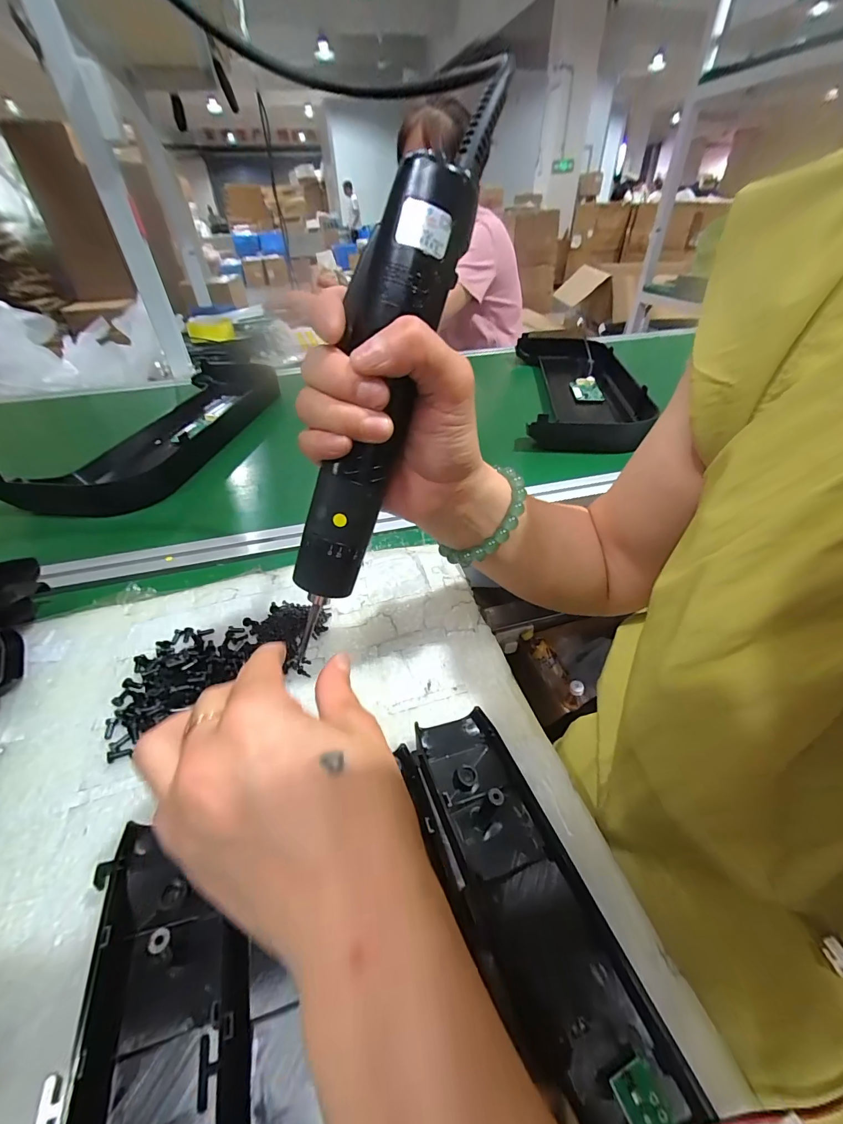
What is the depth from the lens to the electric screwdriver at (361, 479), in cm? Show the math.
Edge pixels: (487, 87), (299, 668)
Physical size across the line of sight ≈ 28.4 cm
Size in pixels = sqrt((487 - 299)^2 + (668 - 87)^2) = 611 px
Focal length ≈ 410 px
Depth = focal length * physical size / size in pixels = 410 * 28.4 / 611 = 19.1 cm
